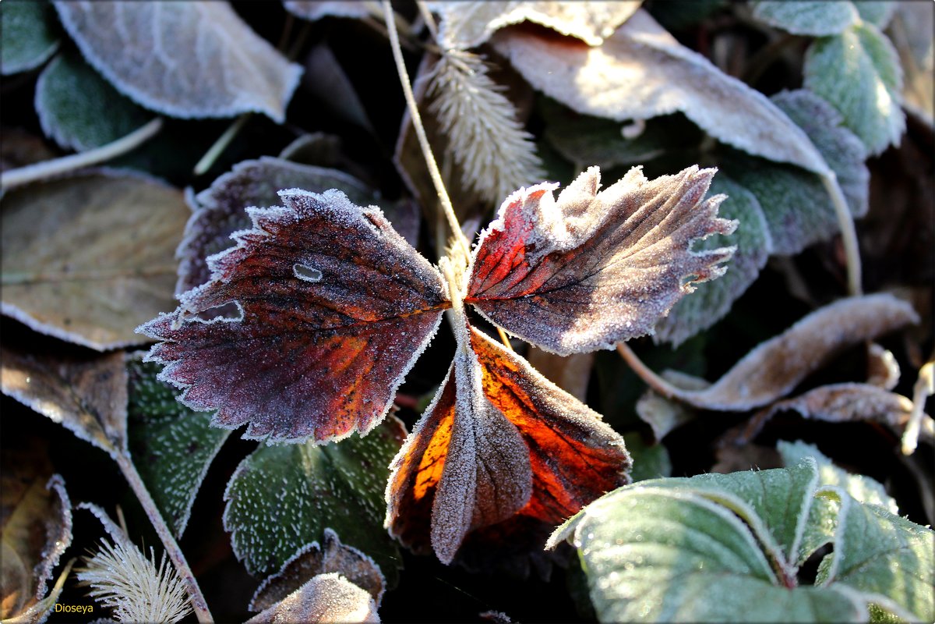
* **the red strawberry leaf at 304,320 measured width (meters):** 0.040
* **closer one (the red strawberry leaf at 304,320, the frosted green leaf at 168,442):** red strawberry leaf
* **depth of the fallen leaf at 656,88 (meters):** 0.192
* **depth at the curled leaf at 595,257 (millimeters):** 157
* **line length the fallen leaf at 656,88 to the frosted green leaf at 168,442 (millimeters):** 105
